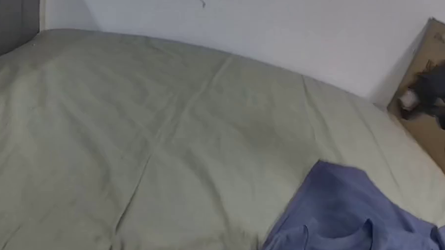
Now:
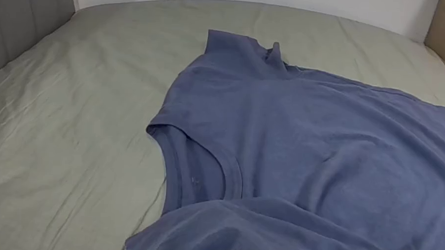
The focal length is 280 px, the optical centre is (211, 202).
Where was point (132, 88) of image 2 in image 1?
[62, 143]
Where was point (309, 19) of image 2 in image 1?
[273, 76]
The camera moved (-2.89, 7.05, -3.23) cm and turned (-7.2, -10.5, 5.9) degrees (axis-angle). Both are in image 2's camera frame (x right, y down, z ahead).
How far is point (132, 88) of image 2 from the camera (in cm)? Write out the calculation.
Match in image 1: (62, 143)
Lens distortion: too large to triangulate
Depth by eye: about 40.9 cm
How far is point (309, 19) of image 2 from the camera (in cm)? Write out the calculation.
Match in image 1: (273, 76)
Lens distortion: too large to triangulate
Depth by eye: about 75.8 cm
